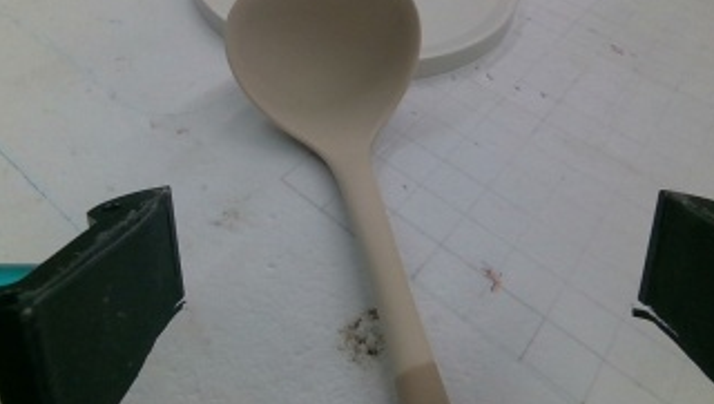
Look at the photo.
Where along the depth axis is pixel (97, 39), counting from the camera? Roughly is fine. The camera is 0.26 m from pixel (97, 39).
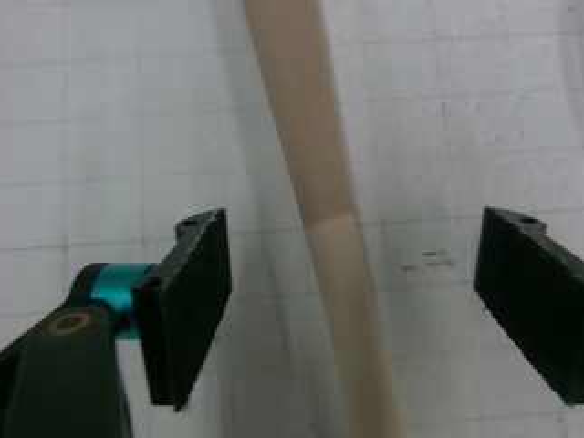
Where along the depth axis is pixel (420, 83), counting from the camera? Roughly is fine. The camera is 0.12 m from pixel (420, 83).
